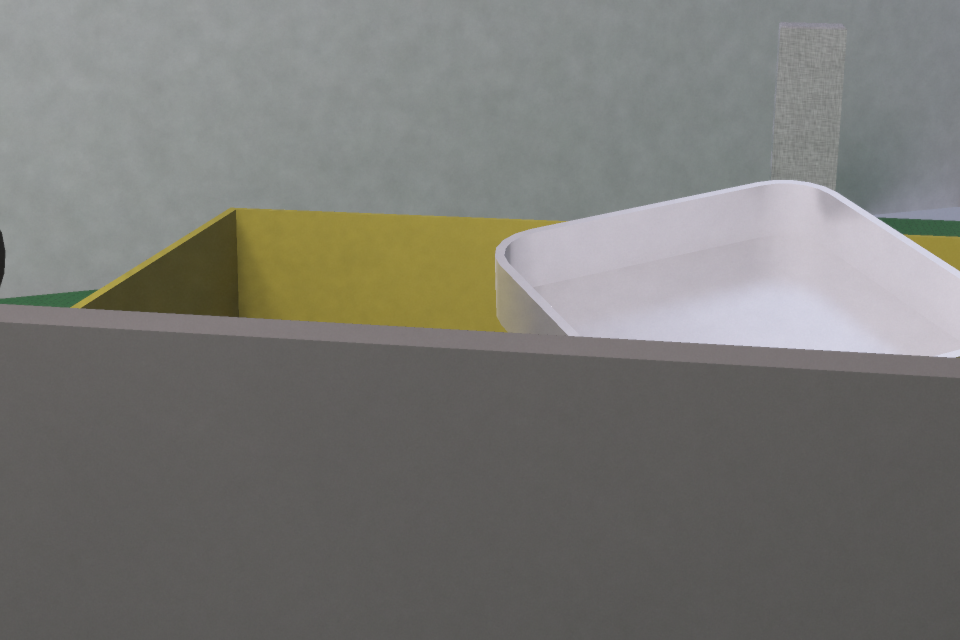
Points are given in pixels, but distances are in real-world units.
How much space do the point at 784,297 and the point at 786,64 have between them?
2.641 meters

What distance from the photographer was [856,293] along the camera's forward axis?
36.39 inches

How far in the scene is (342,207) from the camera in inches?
177.09

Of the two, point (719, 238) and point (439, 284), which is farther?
point (439, 284)

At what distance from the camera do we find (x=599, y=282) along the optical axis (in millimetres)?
947

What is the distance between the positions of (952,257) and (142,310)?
1.761 ft

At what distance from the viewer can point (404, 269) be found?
110.4 cm

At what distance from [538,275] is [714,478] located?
0.515m

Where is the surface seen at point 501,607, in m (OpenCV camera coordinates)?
(0.006, 0.084, 0.453)

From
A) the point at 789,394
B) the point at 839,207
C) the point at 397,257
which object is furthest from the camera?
the point at 397,257

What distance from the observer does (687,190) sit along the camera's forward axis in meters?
5.035

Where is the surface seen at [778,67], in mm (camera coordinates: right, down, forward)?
(667, -564, 3460)

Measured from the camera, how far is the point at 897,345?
2.850 feet

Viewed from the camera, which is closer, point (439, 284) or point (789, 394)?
point (789, 394)

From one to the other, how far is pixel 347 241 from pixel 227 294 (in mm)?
93

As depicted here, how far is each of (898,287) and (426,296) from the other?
0.344 m

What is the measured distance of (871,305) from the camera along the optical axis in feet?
2.988

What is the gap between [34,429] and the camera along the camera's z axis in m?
0.464

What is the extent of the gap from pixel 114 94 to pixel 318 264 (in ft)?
10.433

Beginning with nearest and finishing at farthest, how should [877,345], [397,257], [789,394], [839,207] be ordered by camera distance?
1. [789,394]
2. [877,345]
3. [839,207]
4. [397,257]

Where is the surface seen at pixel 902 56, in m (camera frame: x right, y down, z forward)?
(1.448, -0.903, 5.309)

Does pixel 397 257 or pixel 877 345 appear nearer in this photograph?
pixel 877 345

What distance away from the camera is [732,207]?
0.976 meters
